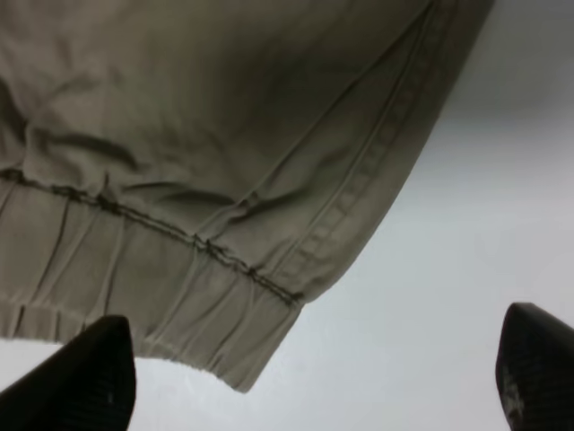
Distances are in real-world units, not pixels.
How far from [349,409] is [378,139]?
108mm

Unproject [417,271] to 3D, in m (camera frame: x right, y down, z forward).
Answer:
(0.050, 0.022, 0.209)

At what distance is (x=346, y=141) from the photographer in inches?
7.81

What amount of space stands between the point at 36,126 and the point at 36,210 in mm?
30

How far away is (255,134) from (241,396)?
0.10m

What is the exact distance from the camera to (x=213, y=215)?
0.20 m

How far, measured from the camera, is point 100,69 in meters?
0.20

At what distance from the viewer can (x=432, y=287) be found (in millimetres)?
209

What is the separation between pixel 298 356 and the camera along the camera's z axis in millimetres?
217

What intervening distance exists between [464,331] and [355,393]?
0.05m

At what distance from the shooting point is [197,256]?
0.20 metres

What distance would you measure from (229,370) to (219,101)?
10.0cm

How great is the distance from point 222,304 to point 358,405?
70 mm

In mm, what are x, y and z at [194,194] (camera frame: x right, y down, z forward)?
(-34, -7, 198)

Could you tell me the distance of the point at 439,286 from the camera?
0.686ft

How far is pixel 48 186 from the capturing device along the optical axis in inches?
7.34

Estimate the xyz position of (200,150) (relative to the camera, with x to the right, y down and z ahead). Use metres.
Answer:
(-0.031, -0.023, 0.199)

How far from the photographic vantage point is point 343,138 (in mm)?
198
